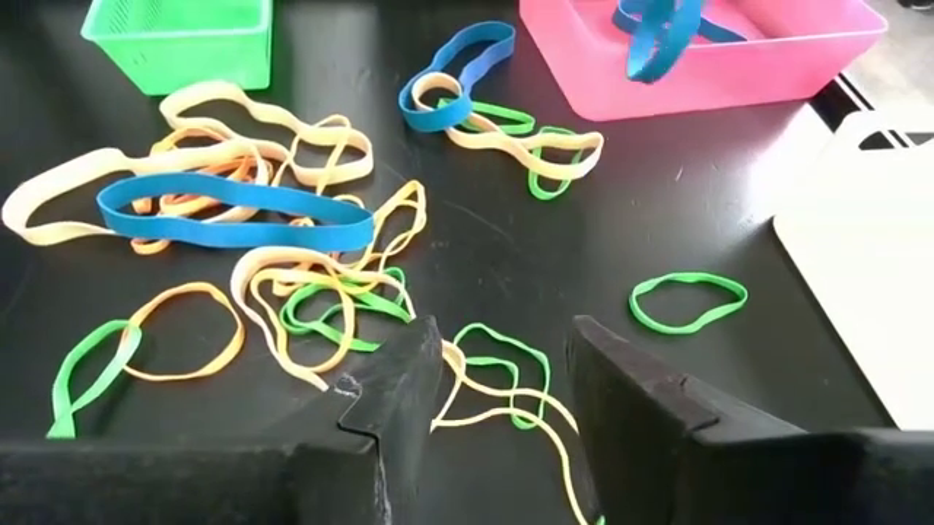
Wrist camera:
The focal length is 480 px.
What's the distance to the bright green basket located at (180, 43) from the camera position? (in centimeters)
About 31.3cm.
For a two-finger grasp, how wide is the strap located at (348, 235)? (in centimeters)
Roughly 3.9cm.
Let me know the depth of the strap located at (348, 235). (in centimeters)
Approximately 26.6cm.
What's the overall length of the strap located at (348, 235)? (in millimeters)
Somewhere around 156mm.
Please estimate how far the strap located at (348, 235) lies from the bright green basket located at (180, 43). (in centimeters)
Roughly 18.6cm.
